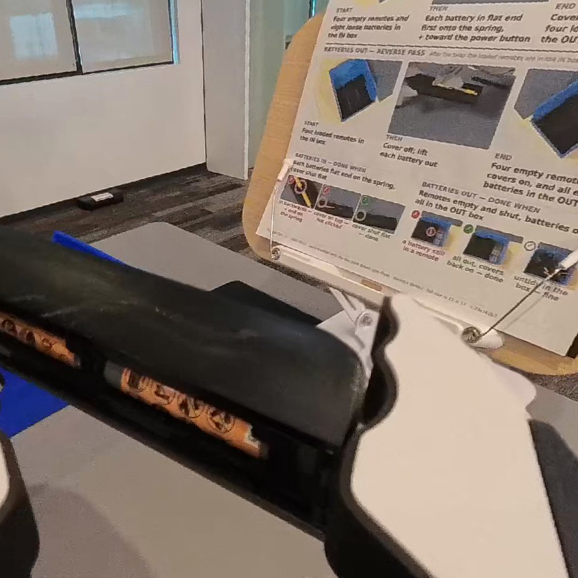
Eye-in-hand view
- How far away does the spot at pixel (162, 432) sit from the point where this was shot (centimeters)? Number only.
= 11.0
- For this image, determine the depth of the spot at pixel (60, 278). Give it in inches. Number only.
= 4.5
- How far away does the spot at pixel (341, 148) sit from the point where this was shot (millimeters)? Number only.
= 486
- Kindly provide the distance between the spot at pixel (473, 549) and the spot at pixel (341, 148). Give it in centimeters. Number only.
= 44.5
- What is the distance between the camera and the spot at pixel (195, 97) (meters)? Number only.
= 3.583
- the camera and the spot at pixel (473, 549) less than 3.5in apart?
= Yes
